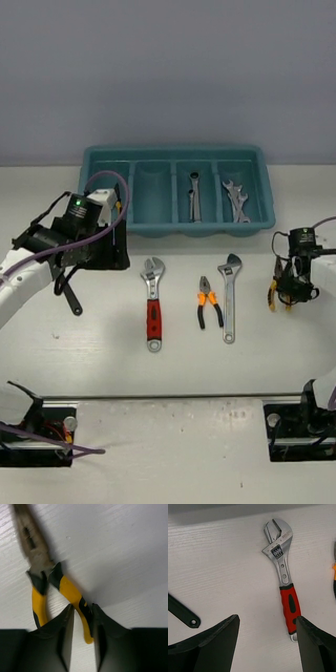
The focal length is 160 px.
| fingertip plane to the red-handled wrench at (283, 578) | 15.0 centimetres |
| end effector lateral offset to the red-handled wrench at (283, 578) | right 2.4 centimetres |
